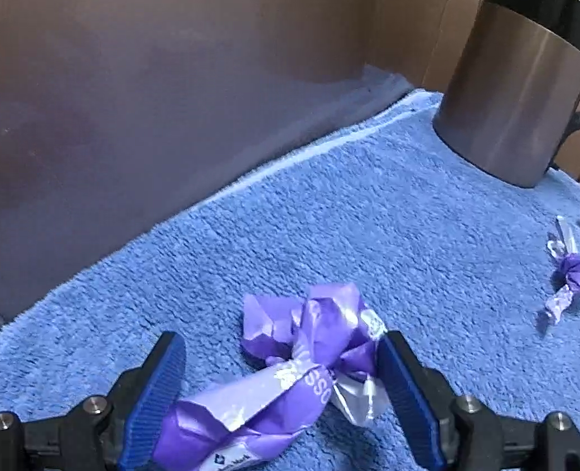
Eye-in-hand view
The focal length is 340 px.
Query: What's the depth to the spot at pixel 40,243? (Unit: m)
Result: 0.128 meters
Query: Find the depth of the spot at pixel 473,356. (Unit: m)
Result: 0.151 meters
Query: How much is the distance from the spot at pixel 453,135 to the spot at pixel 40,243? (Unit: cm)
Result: 36.5 centimeters
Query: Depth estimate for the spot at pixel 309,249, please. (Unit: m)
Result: 0.188 meters
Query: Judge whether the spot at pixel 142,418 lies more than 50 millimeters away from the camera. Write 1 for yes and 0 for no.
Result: 1
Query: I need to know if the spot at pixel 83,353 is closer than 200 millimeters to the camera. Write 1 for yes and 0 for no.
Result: 1
